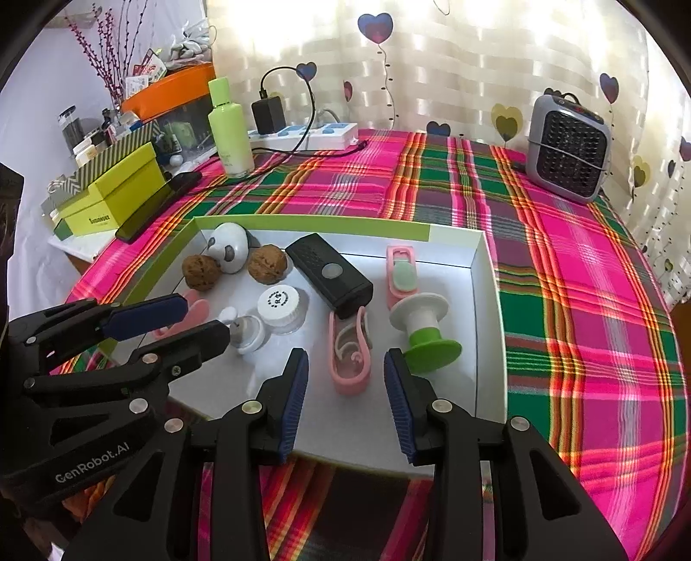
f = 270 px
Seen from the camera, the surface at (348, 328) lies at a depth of 14.8 centimeters.
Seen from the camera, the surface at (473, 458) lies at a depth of 5.4 centimeters.
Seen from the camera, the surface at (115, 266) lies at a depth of 24.2 centimeters.
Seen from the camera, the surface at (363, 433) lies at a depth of 11.9 centimeters.
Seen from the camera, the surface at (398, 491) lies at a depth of 9.8 centimeters.
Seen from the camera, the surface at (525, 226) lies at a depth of 20.8 centimeters.
